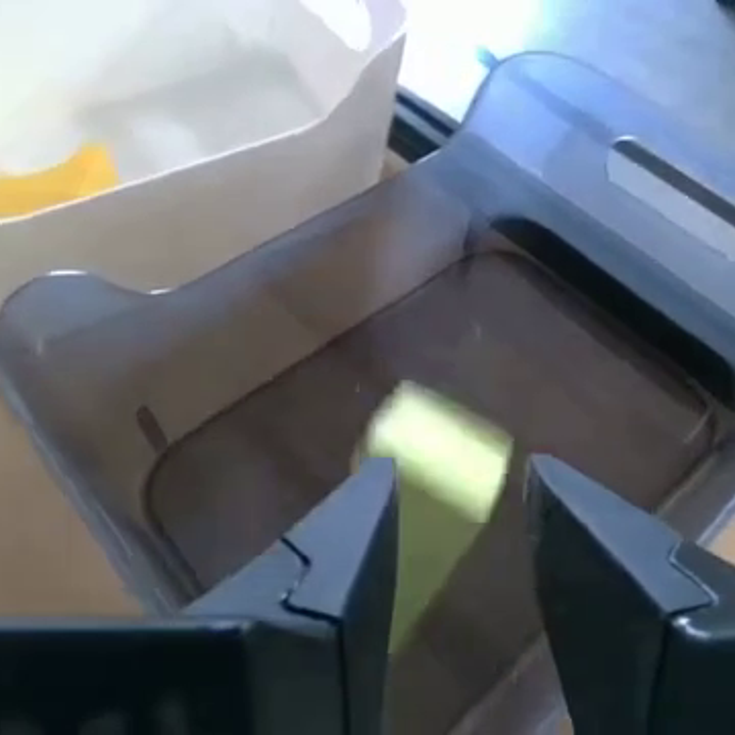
Prompt: Left or right of the claw is the grey bin at pixel (331, 368)? Tell me briefly.
Response: The answer is left.

Prompt: Going 6 centimeters along the direction the fingers point: short of the grey bin at pixel (331, 368) still?
Response: yes

